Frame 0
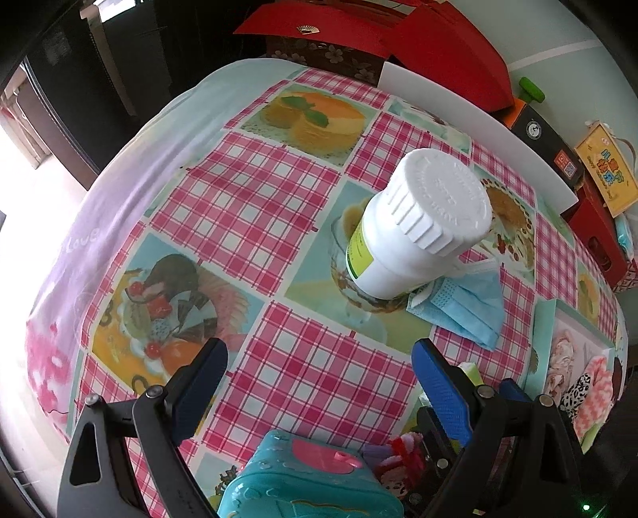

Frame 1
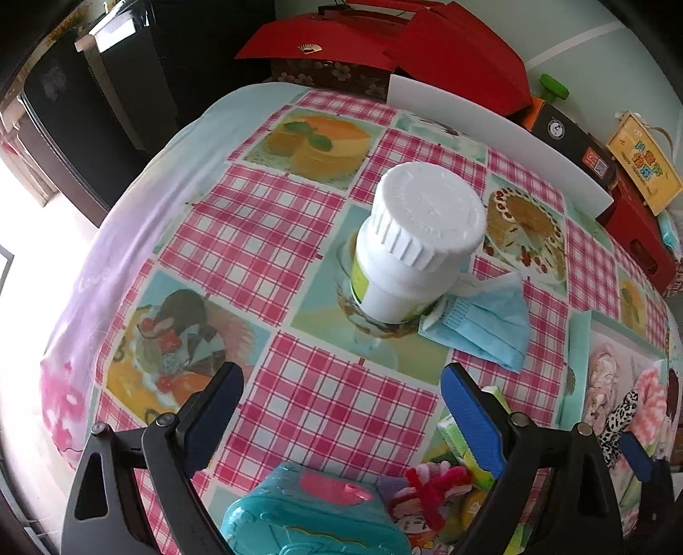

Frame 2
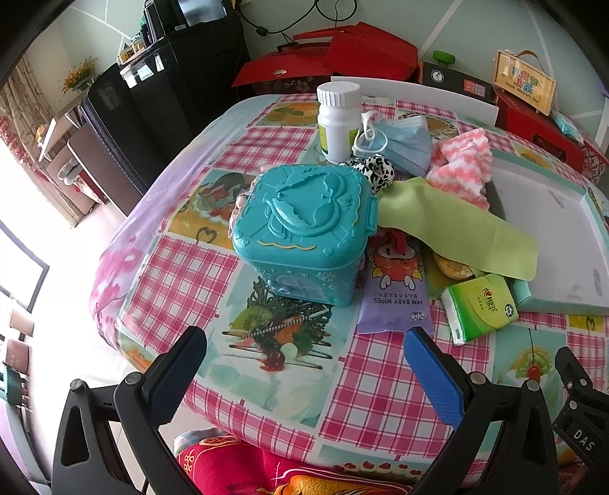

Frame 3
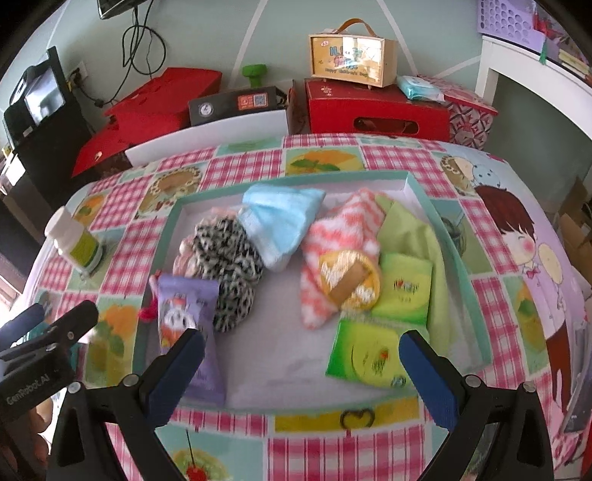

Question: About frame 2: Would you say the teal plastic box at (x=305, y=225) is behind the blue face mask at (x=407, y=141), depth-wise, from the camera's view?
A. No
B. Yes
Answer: A

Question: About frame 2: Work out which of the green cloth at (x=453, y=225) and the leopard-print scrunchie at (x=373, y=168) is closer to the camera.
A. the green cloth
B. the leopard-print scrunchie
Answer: A

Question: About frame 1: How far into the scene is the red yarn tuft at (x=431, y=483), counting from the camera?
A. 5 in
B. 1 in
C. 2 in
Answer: A

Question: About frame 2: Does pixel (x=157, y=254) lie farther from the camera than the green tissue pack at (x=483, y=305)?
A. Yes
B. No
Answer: A

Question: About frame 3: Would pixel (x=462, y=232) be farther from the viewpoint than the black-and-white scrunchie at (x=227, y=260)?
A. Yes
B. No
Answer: A

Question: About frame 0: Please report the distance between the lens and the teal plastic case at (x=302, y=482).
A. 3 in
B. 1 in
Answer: A

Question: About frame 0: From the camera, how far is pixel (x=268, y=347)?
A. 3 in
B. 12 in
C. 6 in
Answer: C

